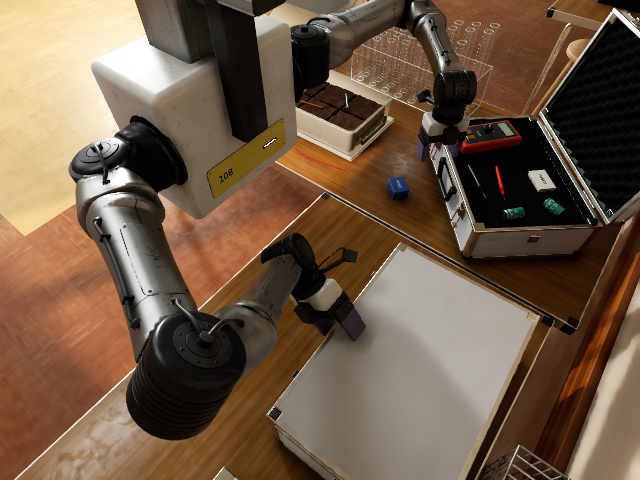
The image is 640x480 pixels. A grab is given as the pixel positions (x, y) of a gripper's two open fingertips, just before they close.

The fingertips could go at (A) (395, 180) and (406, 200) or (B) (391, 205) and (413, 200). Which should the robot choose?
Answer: A

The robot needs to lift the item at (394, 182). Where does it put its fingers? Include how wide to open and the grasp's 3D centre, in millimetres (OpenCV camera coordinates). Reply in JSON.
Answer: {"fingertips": [[385, 192], [410, 191]], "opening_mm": 73, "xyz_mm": [227, -141, 1226]}

